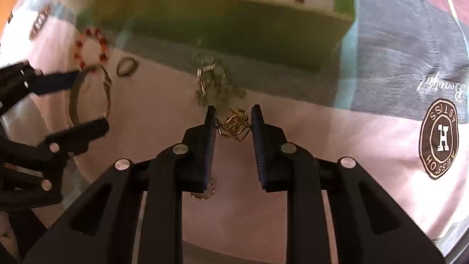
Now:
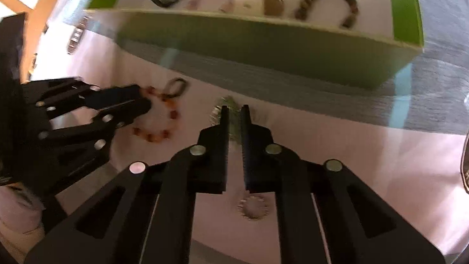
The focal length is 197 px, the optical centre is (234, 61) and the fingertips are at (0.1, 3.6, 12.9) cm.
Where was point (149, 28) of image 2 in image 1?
[108, 10]
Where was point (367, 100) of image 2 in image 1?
[313, 81]
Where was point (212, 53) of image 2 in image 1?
[162, 33]
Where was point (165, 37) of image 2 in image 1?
[121, 19]
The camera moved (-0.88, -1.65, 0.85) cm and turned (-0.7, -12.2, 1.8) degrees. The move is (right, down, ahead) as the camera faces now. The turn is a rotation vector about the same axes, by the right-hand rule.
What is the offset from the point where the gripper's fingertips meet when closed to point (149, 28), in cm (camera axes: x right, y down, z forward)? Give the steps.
In image 1: (108, 10)
Lens distortion: too large to triangulate
Depth ≈ 14.5 cm
Right of the camera ≈ -6.8 cm
Down from the camera ≈ -2.6 cm
From the fingertips = (right, down, depth) − fingertips = (-6.8, -2.6, 14.5) − (0.1, 3.6, 12.9) = (-6.9, -6.2, 1.6) cm
Between the fingers? no
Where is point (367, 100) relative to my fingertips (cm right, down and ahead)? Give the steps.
In image 1: (313, 81)
Lens distortion: too large to triangulate
Depth ≈ 11.5 cm
Right of the camera ≈ 9.4 cm
Down from the camera ≈ 2.7 cm
From the fingertips = (right, down, depth) − fingertips = (9.4, 2.7, 11.5) − (0.1, 3.6, 12.9) = (9.3, -0.9, -1.4) cm
Between the fingers? no
